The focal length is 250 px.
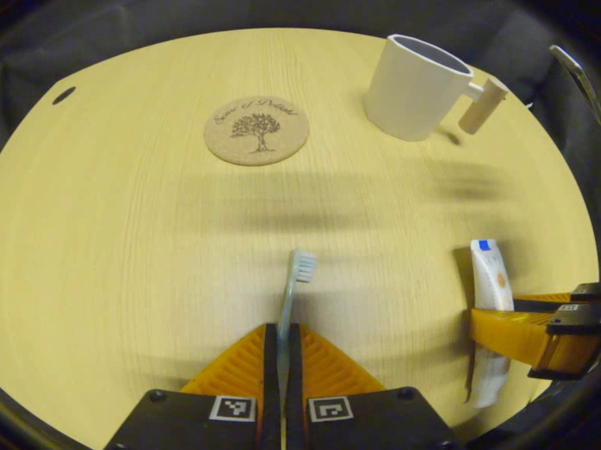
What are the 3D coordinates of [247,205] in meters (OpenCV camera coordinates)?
(-0.036, -0.015, 0.162)

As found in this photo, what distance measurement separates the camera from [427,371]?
12.9 cm

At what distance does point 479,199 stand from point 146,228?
0.952ft

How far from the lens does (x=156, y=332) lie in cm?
12.2

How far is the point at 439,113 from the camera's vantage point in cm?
16.5

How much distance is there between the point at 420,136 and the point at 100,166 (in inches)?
11.90

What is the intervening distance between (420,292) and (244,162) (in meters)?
0.166

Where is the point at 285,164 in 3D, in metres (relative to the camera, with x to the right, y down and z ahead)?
(-0.011, -0.051, 0.177)

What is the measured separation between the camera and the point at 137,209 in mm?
152

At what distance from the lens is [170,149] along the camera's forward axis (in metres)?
0.174

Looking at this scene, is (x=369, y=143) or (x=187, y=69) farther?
(x=187, y=69)

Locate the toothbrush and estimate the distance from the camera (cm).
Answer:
[295,274], 14.3 cm

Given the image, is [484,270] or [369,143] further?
[369,143]

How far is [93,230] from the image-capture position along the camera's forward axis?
14.2cm

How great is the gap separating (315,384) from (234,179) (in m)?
0.152

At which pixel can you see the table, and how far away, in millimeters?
[113, 256], 137 millimeters

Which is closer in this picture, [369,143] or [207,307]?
[207,307]

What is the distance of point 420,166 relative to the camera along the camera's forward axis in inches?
7.64

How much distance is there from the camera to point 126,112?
0.193 metres
